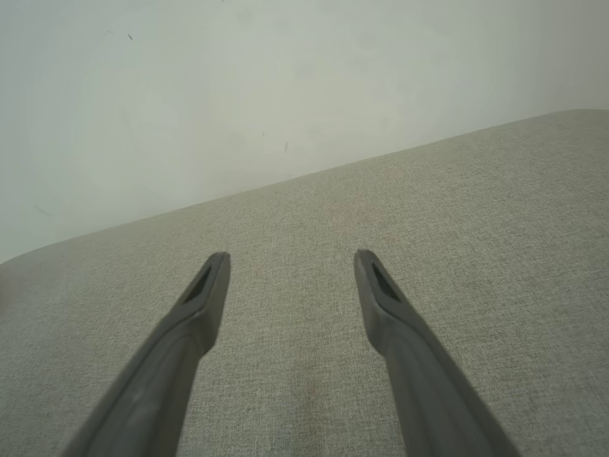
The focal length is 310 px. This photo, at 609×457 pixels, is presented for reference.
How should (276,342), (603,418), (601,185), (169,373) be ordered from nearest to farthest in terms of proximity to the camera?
(169,373) → (603,418) → (276,342) → (601,185)

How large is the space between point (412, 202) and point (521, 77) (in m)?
0.37

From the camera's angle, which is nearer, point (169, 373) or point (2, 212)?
point (169, 373)

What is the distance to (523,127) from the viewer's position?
37.0cm

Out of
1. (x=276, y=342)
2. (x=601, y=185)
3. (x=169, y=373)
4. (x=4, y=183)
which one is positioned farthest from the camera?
(x=4, y=183)

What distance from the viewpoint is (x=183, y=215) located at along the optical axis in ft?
1.38

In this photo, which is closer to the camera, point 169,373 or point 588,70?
point 169,373

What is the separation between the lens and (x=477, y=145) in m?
0.35

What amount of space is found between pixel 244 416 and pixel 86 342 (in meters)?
0.17

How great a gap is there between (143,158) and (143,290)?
37.2 cm

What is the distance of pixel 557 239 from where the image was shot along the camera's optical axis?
0.677 feet

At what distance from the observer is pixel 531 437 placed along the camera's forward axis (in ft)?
0.43

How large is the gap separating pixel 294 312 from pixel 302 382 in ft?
0.16

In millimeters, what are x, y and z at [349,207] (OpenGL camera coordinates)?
(45, 20, -306)

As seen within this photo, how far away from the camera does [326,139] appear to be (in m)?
0.54

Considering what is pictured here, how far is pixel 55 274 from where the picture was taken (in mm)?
375

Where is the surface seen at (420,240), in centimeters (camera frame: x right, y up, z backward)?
(9.0, -0.9, -24.1)

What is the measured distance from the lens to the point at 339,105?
510mm

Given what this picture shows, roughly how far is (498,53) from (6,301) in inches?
29.38

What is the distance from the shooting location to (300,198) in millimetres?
352

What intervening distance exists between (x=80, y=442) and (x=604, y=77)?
70.6cm

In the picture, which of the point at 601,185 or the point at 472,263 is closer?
the point at 472,263

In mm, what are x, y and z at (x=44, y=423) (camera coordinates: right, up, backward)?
(-181, -135, -205)
